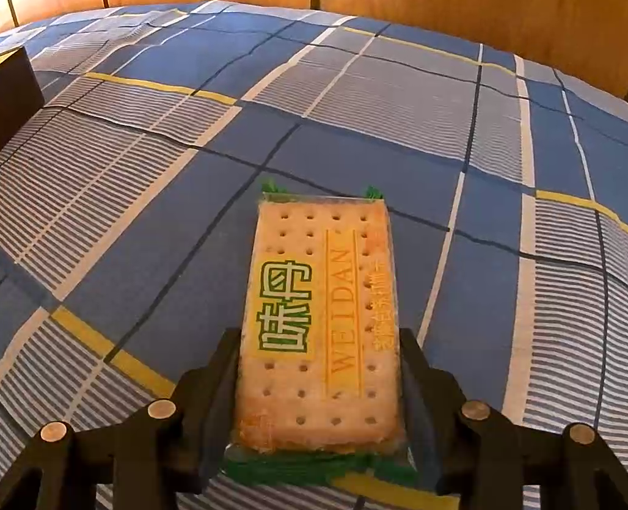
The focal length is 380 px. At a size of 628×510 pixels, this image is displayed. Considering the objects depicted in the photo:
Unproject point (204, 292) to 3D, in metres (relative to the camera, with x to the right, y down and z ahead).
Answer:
(-0.041, 0.014, 0.135)

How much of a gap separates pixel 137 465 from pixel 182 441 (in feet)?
0.043

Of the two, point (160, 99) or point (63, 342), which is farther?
point (160, 99)

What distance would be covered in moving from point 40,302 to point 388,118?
0.668 feet

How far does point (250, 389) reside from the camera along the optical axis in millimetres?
99

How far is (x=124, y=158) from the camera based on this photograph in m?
0.182

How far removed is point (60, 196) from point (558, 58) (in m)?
0.454

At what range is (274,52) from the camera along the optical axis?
262mm

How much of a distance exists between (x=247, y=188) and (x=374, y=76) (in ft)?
0.457

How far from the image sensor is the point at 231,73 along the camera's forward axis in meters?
0.238

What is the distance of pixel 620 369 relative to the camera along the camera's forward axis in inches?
4.36

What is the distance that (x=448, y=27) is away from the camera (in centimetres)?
33.1

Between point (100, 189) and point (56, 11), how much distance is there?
66.8cm

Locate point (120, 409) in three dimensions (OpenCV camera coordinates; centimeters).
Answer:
(-6.4, 5.1, 10.5)

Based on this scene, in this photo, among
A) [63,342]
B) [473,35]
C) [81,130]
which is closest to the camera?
[63,342]

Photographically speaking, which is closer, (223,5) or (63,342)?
(63,342)

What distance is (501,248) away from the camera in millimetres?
150

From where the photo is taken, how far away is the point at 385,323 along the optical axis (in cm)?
11.0

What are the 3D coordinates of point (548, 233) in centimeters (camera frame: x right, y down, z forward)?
(11.2, -0.9, 15.5)

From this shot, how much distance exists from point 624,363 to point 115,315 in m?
0.205

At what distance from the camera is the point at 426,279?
0.461 ft

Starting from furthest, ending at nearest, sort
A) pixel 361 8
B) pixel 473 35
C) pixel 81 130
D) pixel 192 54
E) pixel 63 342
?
pixel 361 8 → pixel 473 35 → pixel 192 54 → pixel 81 130 → pixel 63 342

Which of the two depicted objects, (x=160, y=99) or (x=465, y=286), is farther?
(x=160, y=99)
